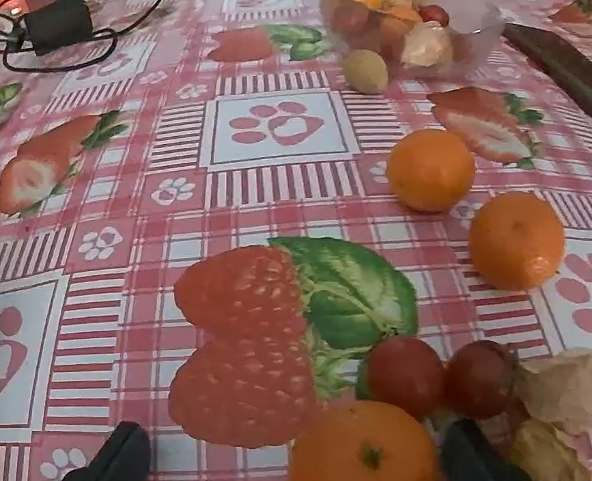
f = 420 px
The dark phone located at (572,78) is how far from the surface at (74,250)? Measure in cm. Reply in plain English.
~35.7 cm
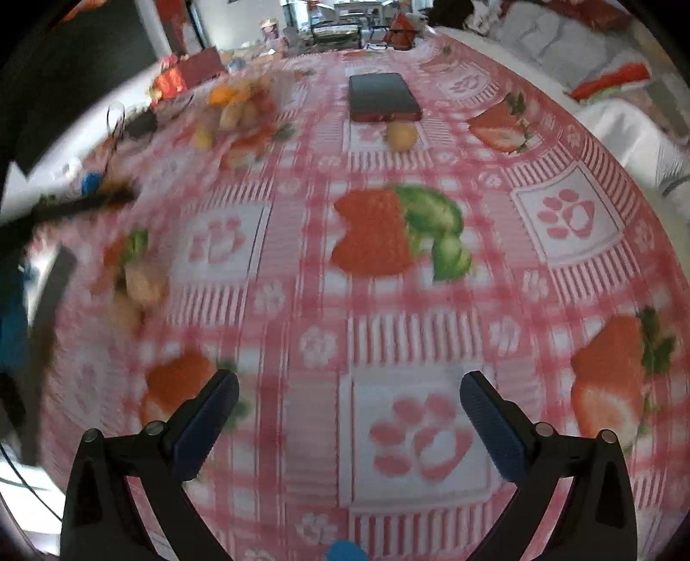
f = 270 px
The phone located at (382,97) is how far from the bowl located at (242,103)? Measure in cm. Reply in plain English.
~15.6 cm
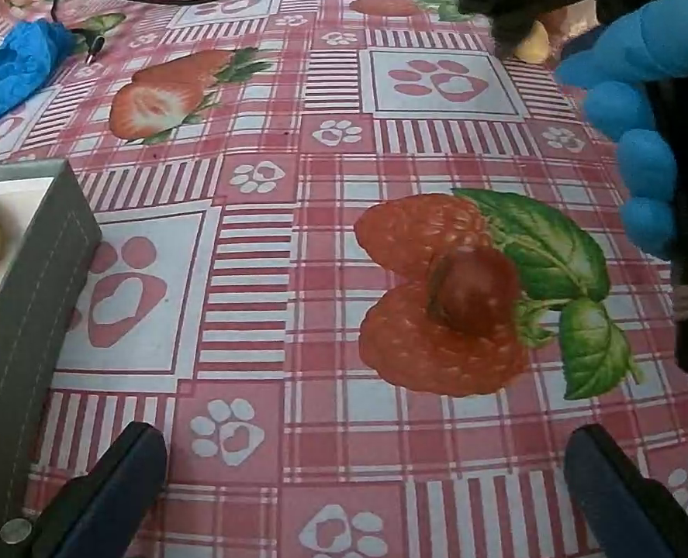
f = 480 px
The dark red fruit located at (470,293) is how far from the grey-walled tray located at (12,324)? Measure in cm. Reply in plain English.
~12.3 cm
